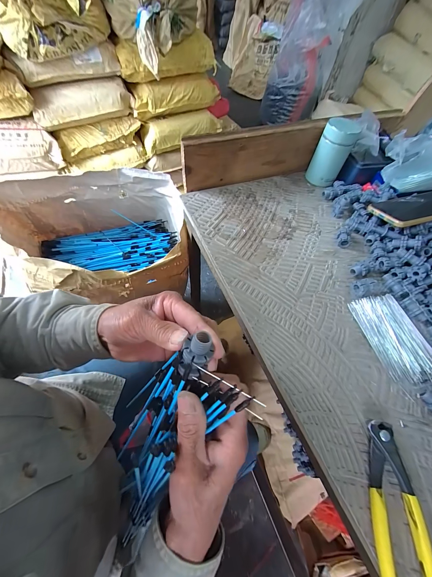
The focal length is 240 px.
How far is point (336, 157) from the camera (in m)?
0.468
